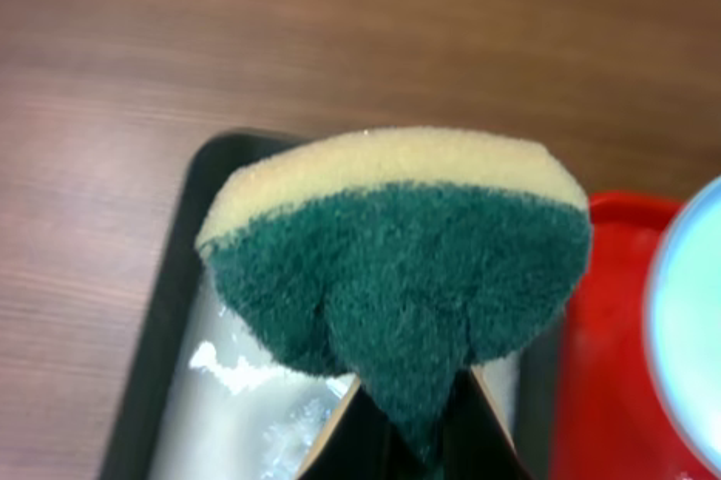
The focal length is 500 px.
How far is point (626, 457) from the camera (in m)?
0.262
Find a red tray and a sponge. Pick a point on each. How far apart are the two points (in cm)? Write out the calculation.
Red tray: pixel (618, 443), depth ≈ 26.3 cm
Sponge: pixel (392, 243), depth ≈ 6.8 cm
Offset in the image plane ≈ 16.2 cm
Depth offset = 26.3 - 6.8 = 19.5 cm
Distance = √(offset in the image plane² + depth offset²) = √(16.2² + 19.5²) = 25.4 cm
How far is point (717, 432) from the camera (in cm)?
26.1
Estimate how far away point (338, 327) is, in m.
0.073
